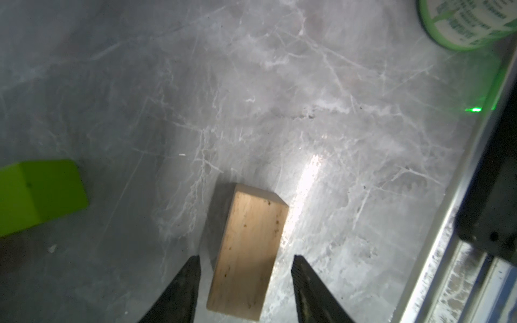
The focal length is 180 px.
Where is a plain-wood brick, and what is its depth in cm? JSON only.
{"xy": [249, 252], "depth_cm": 8.7}
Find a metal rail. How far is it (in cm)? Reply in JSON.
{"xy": [443, 218], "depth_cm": 12.7}
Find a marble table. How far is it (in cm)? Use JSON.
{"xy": [279, 97], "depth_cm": 12.0}
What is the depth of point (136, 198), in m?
0.116
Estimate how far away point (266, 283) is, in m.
0.088
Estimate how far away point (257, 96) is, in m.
0.119
